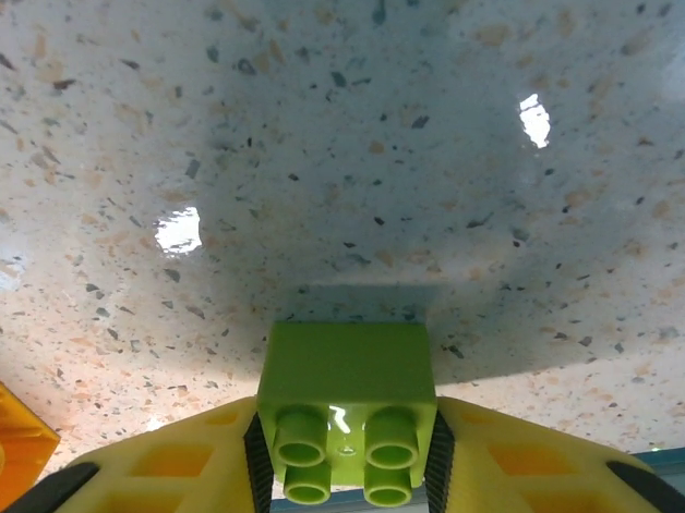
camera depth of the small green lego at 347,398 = 3.0 inches
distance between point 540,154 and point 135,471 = 3.0 inches
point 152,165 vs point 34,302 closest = point 152,165
